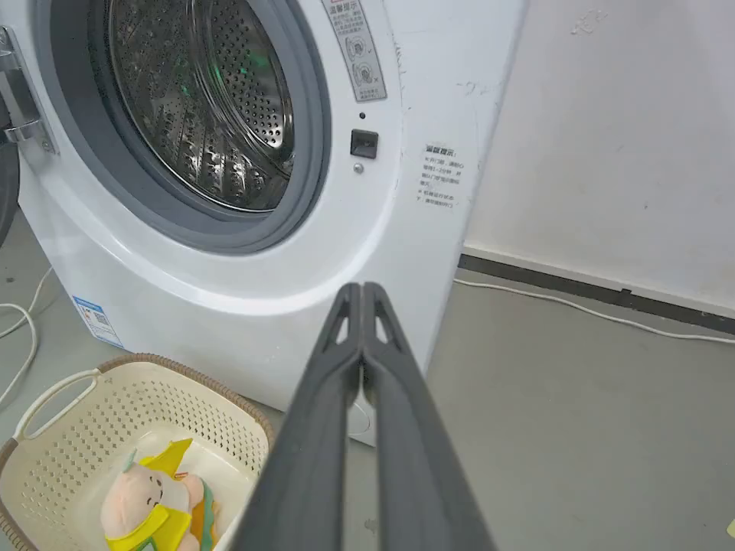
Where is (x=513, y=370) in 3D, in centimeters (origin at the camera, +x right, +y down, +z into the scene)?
(28.4, 18.5, 74.5)

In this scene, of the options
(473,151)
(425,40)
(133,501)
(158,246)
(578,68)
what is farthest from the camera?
(578,68)

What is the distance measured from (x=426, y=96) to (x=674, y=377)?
0.81 metres

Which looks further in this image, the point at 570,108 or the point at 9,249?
the point at 9,249

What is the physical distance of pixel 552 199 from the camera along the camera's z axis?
0.80 m

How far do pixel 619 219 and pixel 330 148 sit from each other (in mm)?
705

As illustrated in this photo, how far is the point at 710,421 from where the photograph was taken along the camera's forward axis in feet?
2.22

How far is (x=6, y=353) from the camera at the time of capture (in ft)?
2.25

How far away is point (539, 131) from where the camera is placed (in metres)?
0.73

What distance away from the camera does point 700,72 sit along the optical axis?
59.8 centimetres

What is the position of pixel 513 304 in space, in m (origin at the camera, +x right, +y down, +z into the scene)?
(0.336, 0.068, 0.884)

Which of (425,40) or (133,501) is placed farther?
(133,501)

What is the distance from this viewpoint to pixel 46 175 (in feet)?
1.51

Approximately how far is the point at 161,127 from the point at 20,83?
0.16 m

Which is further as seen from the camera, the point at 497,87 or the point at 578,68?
the point at 578,68

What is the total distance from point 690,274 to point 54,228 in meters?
1.16

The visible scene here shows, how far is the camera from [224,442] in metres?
0.56

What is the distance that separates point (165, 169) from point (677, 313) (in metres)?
1.05

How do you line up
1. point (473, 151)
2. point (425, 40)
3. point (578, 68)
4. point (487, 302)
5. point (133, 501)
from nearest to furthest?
point (425, 40) < point (473, 151) < point (133, 501) < point (578, 68) < point (487, 302)

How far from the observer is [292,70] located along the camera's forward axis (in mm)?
289

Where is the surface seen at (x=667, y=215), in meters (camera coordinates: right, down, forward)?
(0.586, -0.118, 0.742)

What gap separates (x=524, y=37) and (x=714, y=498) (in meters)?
0.81

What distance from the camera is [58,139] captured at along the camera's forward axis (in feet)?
1.41
